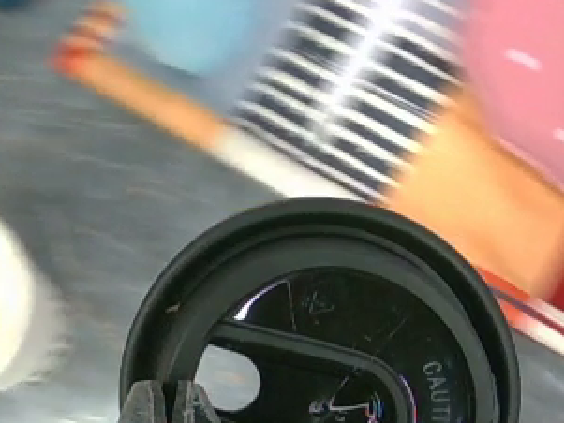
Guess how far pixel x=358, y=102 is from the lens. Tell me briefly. 16.5 in from the camera.
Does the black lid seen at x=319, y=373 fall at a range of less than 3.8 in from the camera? no
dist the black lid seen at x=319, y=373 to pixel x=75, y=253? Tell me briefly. That's roughly 10.8 in.
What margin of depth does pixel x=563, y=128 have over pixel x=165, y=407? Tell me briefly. by 10.9 in
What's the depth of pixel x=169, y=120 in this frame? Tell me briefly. I'd say 16.2 in.
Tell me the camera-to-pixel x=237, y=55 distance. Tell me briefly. Close to 16.5 in.
